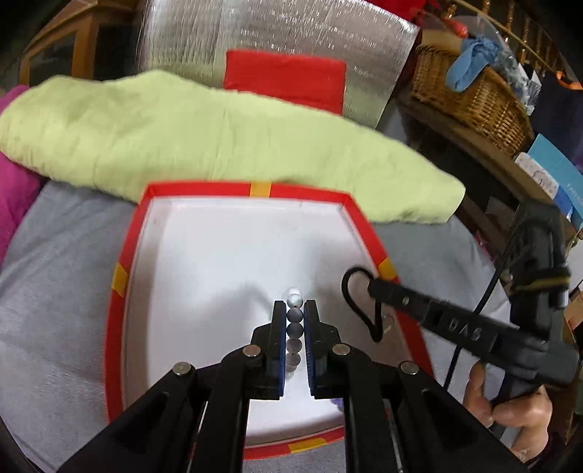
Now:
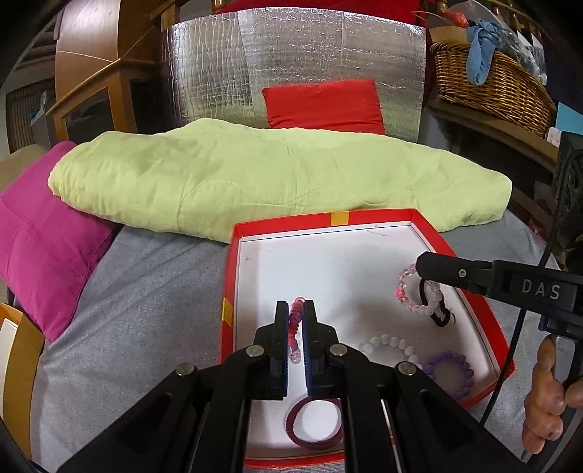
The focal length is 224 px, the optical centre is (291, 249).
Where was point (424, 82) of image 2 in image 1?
[399, 77]
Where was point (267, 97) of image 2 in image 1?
[229, 59]
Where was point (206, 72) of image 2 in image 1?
[177, 25]
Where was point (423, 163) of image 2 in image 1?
[371, 150]
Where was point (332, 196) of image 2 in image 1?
[257, 165]
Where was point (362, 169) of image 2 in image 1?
[298, 142]
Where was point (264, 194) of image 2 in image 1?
[183, 154]
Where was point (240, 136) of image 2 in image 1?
[184, 93]
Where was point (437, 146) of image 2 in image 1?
[393, 137]
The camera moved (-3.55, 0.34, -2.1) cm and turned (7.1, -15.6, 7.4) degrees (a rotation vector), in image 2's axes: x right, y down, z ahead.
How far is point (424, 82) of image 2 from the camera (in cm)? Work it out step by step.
Match in image 1: (399, 77)
Lens distortion: too large to triangulate
Estimated depth ≈ 57.1 cm
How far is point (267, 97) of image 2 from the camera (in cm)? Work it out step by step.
Match in image 1: (229, 59)
Lens distortion: too large to triangulate
Estimated depth ≈ 65.3 cm
